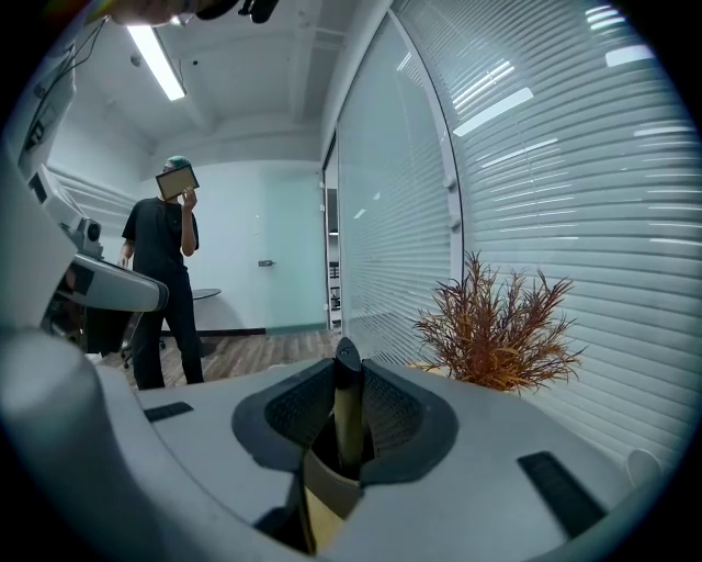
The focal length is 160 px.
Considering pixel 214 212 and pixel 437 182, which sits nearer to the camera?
pixel 437 182

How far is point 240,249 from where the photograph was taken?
80.18 inches

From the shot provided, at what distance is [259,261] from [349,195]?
1619 mm

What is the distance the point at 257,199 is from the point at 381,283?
2247 mm

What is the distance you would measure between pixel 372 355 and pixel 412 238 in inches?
26.90

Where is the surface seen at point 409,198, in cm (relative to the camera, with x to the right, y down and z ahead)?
(19.3, -27.4, 50.6)

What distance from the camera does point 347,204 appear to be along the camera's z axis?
1.138 m

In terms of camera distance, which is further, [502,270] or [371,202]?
[371,202]

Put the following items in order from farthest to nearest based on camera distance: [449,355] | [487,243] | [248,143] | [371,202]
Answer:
[248,143] > [371,202] > [487,243] > [449,355]

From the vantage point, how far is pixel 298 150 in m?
2.051

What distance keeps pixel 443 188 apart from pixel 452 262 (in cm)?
19.8

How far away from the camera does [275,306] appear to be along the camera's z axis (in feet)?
7.389

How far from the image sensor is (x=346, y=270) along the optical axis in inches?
50.63

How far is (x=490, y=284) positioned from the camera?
235 mm

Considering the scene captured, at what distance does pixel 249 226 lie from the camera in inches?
79.97

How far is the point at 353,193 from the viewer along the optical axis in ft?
3.266

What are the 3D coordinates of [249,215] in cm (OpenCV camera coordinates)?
(-143.0, -89.5, 201.1)

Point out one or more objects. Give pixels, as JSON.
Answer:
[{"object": "person", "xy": [161, 236]}, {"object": "slim dark remote control", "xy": [347, 408]}]
